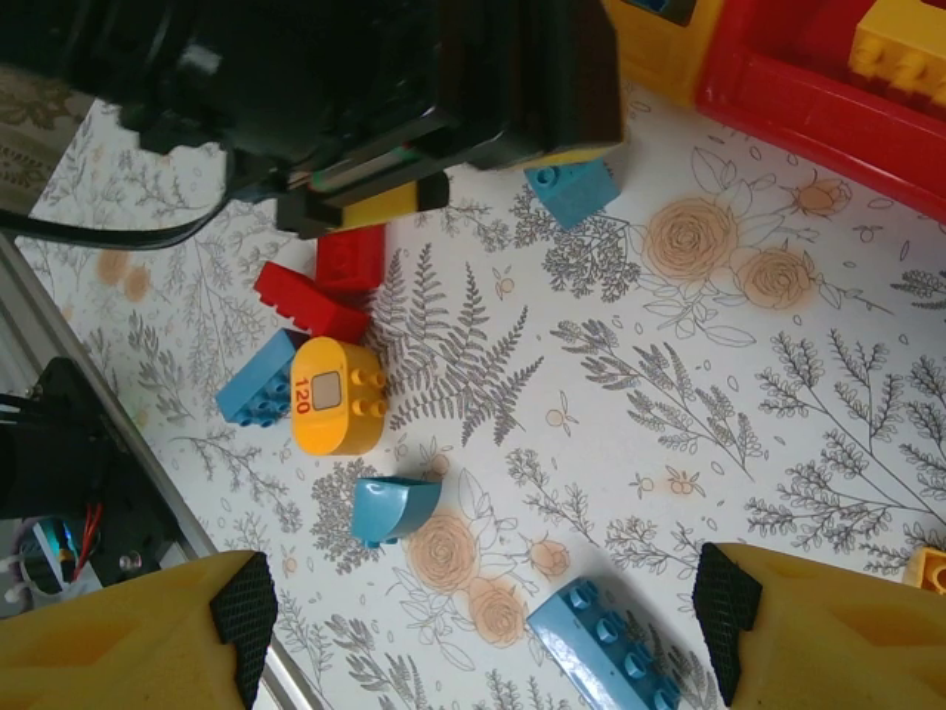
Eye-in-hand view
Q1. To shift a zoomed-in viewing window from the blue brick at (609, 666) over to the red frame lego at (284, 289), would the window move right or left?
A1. left

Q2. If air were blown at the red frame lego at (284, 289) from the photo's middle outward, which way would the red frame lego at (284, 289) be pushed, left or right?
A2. left

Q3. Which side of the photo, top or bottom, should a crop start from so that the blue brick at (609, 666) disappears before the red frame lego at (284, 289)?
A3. bottom

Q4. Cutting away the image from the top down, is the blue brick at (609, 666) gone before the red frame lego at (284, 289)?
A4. no

